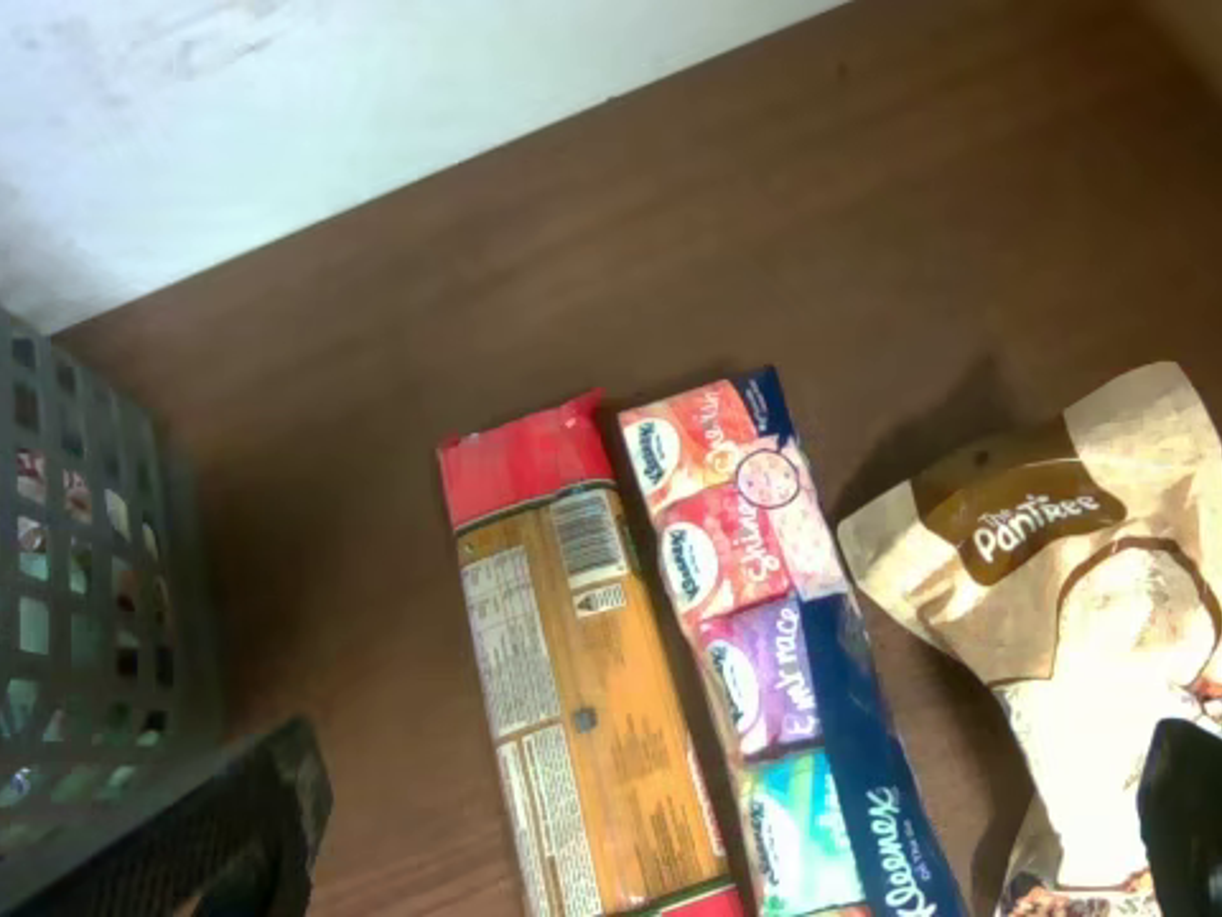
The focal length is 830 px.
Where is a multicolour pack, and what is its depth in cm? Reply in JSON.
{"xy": [849, 857], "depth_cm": 27.8}
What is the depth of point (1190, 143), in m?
0.451
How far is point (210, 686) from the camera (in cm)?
40.3
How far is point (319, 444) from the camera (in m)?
0.463
